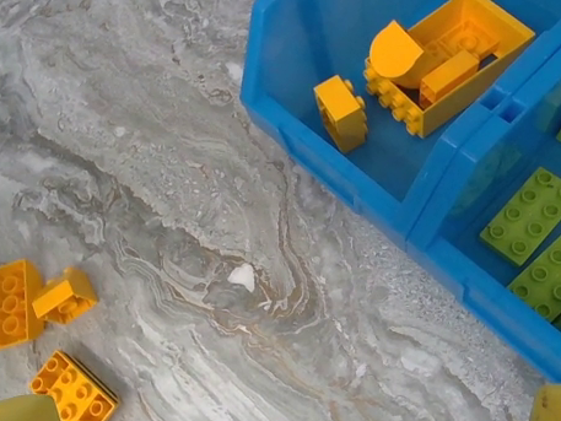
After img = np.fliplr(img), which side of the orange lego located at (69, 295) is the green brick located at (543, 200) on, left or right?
left
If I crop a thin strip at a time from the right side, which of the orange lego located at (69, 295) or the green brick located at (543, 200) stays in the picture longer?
the orange lego
